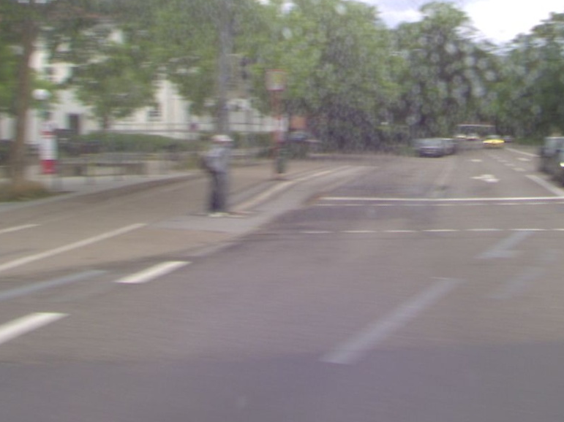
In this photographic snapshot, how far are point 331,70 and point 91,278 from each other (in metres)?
31.0

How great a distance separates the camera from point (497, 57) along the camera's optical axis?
76.9m

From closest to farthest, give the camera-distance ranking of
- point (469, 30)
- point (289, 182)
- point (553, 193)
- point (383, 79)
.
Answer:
point (553, 193) → point (289, 182) → point (383, 79) → point (469, 30)

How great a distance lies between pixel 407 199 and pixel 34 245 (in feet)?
32.5

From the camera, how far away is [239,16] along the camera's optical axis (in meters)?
18.5

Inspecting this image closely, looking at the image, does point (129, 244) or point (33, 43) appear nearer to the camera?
point (129, 244)

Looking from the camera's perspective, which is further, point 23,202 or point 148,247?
point 23,202

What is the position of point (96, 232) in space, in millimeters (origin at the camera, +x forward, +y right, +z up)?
(12524, -3098, -324)

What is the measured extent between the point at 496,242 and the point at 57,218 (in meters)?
8.16

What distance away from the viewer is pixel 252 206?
16.8 meters

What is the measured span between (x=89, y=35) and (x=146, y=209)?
267 inches

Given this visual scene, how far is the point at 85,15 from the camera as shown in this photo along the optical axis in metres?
19.8

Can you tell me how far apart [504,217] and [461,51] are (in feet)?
218

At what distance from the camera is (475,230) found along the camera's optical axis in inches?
467

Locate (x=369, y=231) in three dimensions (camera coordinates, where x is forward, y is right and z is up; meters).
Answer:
(12.30, 1.50, -0.33)

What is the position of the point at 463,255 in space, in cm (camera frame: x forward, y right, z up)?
(928, 237, -56)

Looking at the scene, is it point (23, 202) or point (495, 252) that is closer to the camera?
point (495, 252)

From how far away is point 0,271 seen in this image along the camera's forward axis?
9.27m

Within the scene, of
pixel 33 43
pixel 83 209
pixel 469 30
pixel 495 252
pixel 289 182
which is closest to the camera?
pixel 495 252

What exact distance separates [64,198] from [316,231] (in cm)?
677

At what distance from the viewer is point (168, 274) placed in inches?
344

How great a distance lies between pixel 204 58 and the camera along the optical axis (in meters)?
26.4

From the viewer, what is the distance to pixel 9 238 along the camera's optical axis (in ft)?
38.6
